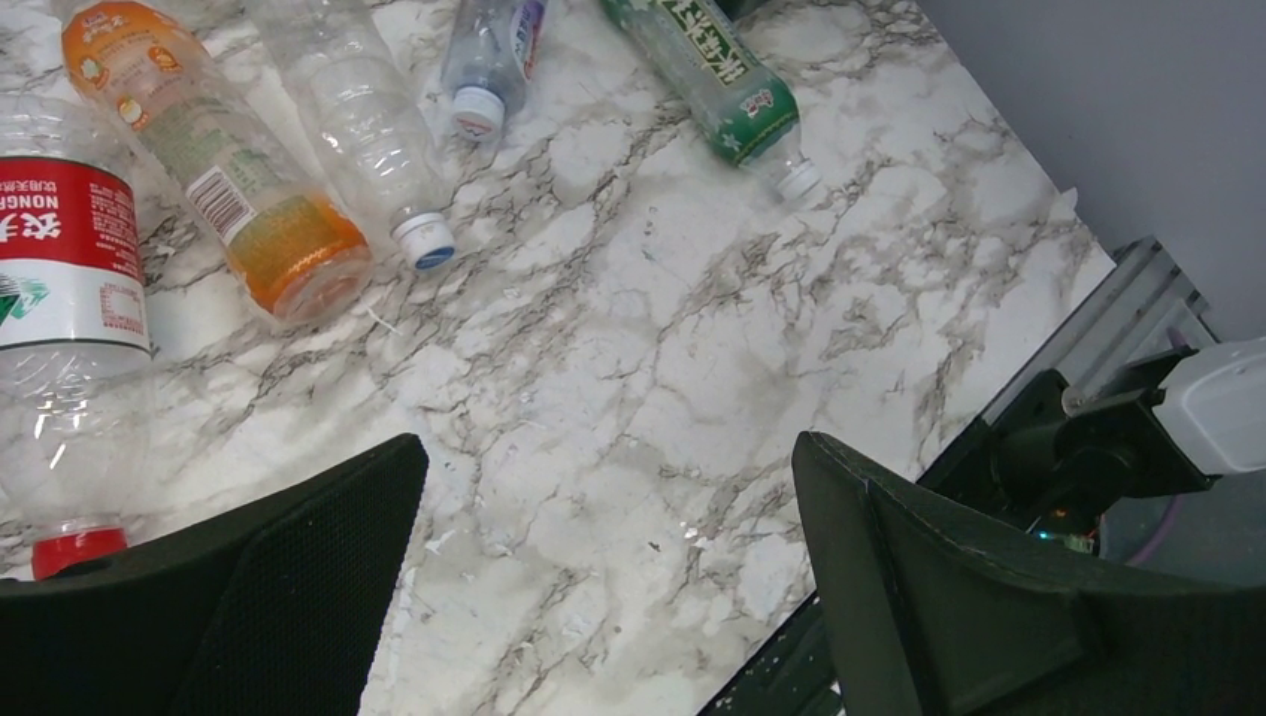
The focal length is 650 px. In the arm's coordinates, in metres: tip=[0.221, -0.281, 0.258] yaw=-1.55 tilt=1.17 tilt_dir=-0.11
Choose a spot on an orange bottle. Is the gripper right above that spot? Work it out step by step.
Orange bottle: at (142, 70)
Where the gripper would land: (498, 508)
Error right in the image ≈ -0.193 m
Error up in the image ≈ 0.208 m
Image right, in the arm's axes = (cos(yaw), sin(yaw)) = (cos(-1.55), sin(-1.55)) = (0.021, -1.000)
Image up, in the arm's axes = (-sin(yaw), cos(yaw)) = (1.000, 0.021)
Move = error right * image right + error up * image up = -0.193 * (0.021, -1.000) + 0.208 * (1.000, 0.021) = (0.204, 0.197) m
New position = tip + move = (0.221, -0.281) + (0.204, 0.197) = (0.425, -0.084) m
Distance to move = sqrt(0.204^2 + 0.197^2) = 0.284 m
Lined up (within 0.02 m)? 0.284 >= 0.02, so no
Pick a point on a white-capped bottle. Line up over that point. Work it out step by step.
White-capped bottle: at (490, 63)
Where the gripper would land: (498, 508)
Error right in the image ≈ -0.025 m
Error up in the image ≈ 0.264 m
Image right, in the arm's axes = (cos(yaw), sin(yaw)) = (cos(-1.55), sin(-1.55)) = (0.021, -1.000)
Image up, in the arm's axes = (-sin(yaw), cos(yaw)) = (1.000, 0.021)
Move = error right * image right + error up * image up = -0.025 * (0.021, -1.000) + 0.264 * (1.000, 0.021) = (0.263, 0.031) m
New position = tip + move = (0.221, -0.281) + (0.263, 0.031) = (0.484, -0.250) m
Distance to move = sqrt(0.263^2 + 0.031^2) = 0.265 m
Already lined up (within 0.02 m)? 0.265 >= 0.02, so no
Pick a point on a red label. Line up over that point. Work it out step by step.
Red label: at (67, 209)
Where the gripper would land: (498, 508)
Error right in the image ≈ -0.209 m
Error up in the image ≈ 0.129 m
Image right, in the arm's axes = (cos(yaw), sin(yaw)) = (cos(-1.55), sin(-1.55)) = (0.021, -1.000)
Image up, in the arm's axes = (-sin(yaw), cos(yaw)) = (1.000, 0.021)
Move = error right * image right + error up * image up = -0.209 * (0.021, -1.000) + 0.129 * (1.000, 0.021) = (0.125, 0.212) m
New position = tip + move = (0.221, -0.281) + (0.125, 0.212) = (0.346, -0.069) m
Distance to move = sqrt(0.125^2 + 0.212^2) = 0.246 m
Already lined up (within 0.02 m)? 0.246 >= 0.02, so no
